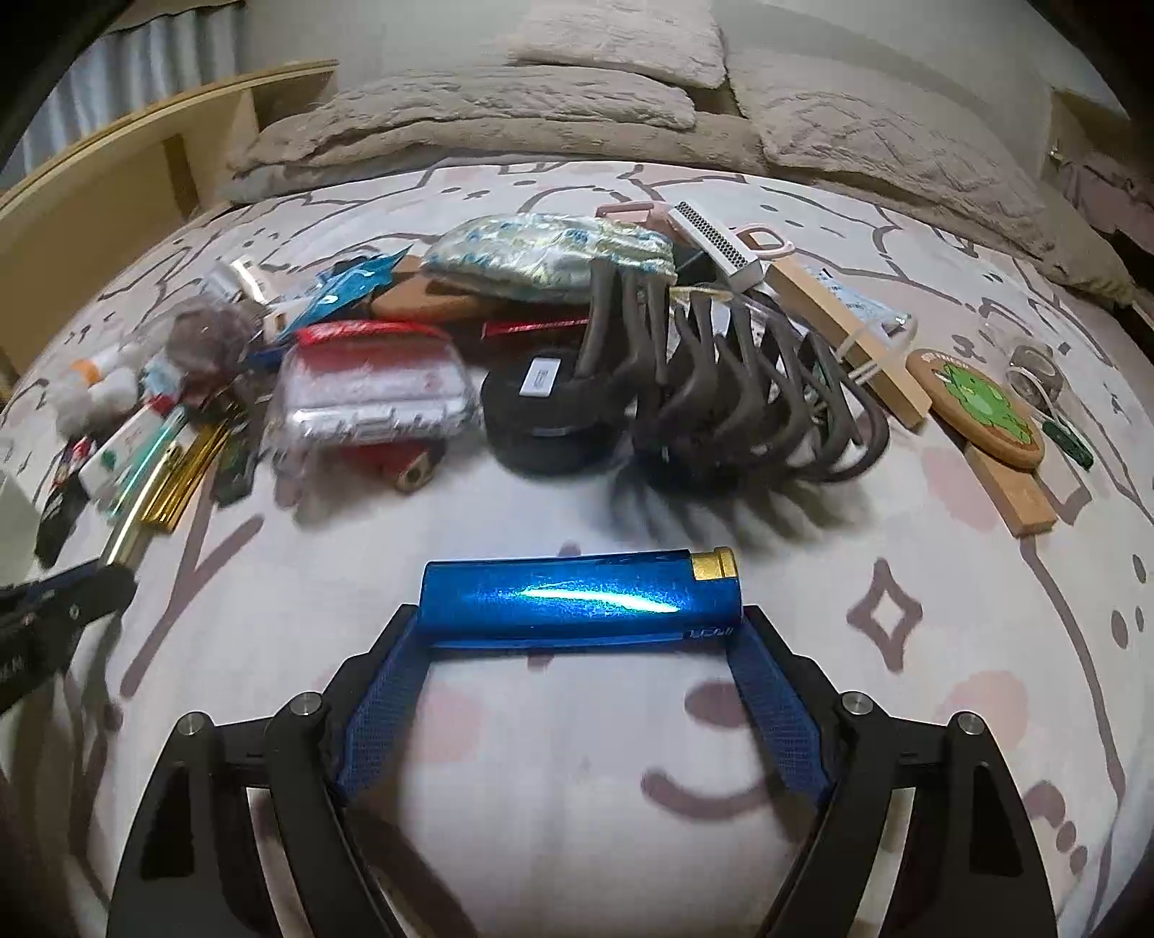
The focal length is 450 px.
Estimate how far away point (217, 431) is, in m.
0.164
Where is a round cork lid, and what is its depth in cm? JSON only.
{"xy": [951, 376], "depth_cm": 17.0}
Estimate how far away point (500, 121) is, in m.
0.463
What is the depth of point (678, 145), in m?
0.466
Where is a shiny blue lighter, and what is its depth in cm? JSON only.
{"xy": [603, 600], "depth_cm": 10.3}
